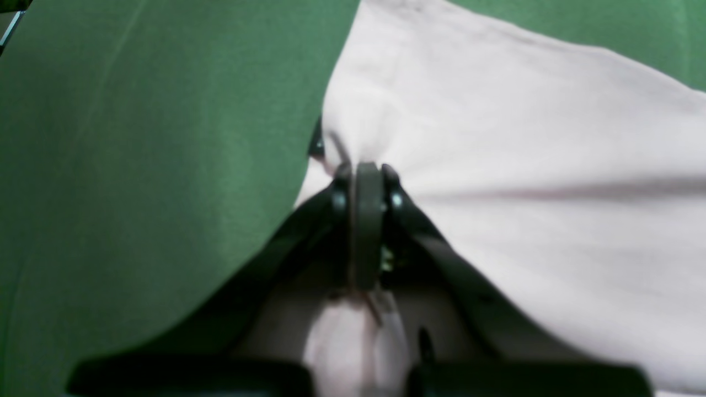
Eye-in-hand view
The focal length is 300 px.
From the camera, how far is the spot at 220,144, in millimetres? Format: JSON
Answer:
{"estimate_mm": 130}
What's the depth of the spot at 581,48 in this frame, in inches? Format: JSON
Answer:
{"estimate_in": 4.9}
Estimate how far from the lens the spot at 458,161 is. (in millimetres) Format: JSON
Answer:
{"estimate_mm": 114}
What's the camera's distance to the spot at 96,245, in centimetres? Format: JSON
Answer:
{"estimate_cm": 12.6}
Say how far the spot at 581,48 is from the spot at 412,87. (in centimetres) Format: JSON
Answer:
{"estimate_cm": 7.3}
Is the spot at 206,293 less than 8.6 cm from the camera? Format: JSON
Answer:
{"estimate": false}
